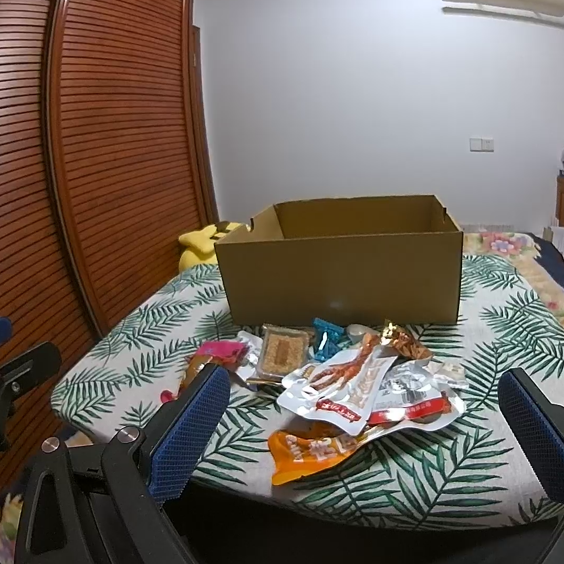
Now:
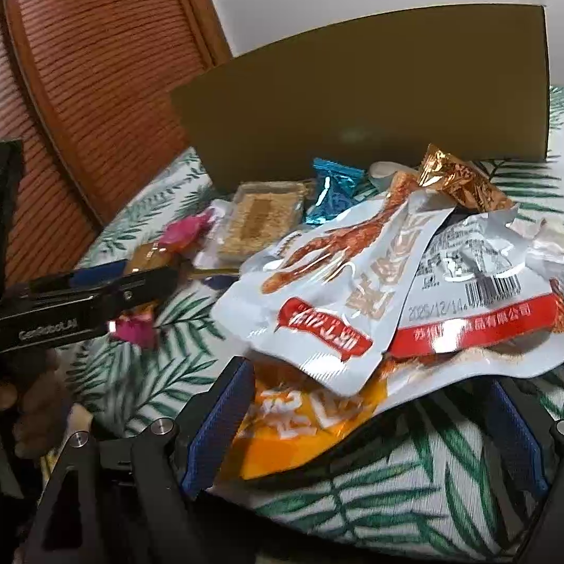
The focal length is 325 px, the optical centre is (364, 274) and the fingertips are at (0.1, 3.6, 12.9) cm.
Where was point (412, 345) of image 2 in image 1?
[379, 418]
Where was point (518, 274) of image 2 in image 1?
[426, 389]
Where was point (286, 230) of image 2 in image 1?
[302, 362]
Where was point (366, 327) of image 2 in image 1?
[357, 411]
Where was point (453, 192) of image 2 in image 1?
[398, 348]
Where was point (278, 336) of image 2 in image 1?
[318, 412]
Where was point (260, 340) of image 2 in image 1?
[308, 414]
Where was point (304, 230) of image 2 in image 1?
[315, 363]
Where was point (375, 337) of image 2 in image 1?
[362, 415]
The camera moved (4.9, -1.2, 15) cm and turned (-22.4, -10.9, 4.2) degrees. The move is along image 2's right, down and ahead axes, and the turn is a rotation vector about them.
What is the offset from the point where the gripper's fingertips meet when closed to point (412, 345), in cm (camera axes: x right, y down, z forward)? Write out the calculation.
In image 1: (379, 418)
Lens distortion: too large to triangulate
Depth by eye ≈ 11.2 cm
Right of the camera = (x − centre x) × depth / focal length = (412 − 364) × 11.2 / 325 = 1.7 cm
Down from the camera = (y − centre y) × depth / focal length = (345 − 274) × 11.2 / 325 = 2.4 cm
From the fingertips = (right, down, depth) − fingertips = (1.7, 2.4, 11.2) − (0.1, 3.6, 12.9) = (1.6, -1.2, -1.7) cm
Would the fingertips close on that exact spot? maybe
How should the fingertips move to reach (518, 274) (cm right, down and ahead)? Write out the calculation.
In image 1: (426, 389)
Lens distortion: too large to triangulate
Depth by eye ≈ 11.2 cm
Right of the camera ≈ 5.8 cm
Down from the camera ≈ 0.0 cm
From the fingertips = (right, down, depth) − fingertips = (5.8, 0.0, 11.2) − (0.1, 3.6, 12.9) = (5.7, -3.6, -1.7) cm
Would the fingertips close on that exact spot? no
